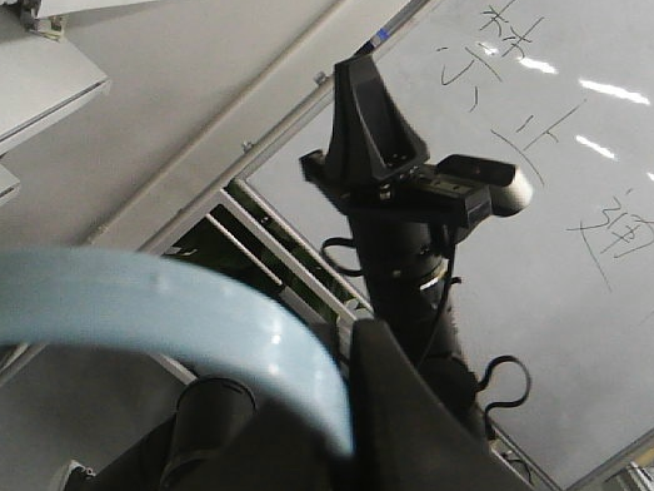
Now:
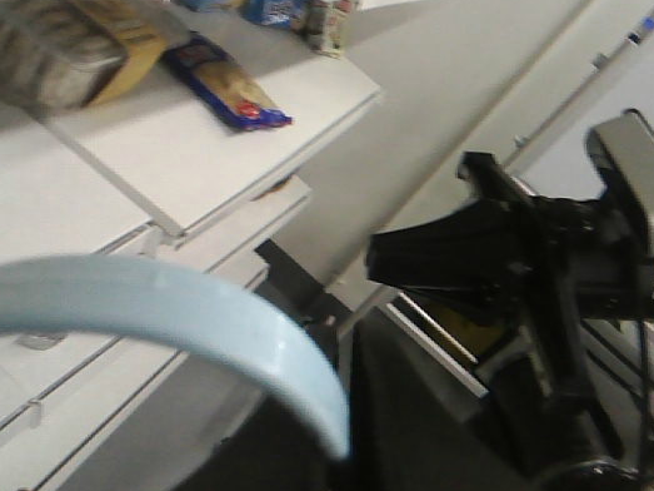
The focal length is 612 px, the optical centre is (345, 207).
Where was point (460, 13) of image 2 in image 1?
[198, 11]
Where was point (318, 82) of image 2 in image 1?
[27, 66]
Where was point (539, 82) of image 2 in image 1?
[273, 89]
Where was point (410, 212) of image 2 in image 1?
[141, 208]
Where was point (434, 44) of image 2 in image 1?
[170, 38]
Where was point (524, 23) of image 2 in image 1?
[260, 31]
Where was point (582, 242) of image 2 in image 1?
moved
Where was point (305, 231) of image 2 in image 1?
[16, 225]
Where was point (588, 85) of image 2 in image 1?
[310, 101]
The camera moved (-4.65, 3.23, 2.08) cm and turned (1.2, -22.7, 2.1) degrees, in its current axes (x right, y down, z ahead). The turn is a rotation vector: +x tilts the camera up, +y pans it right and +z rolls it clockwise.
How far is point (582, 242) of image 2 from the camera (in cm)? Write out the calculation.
Match in image 1: it moved, so can't triangulate
Depth ≈ 32.0 cm
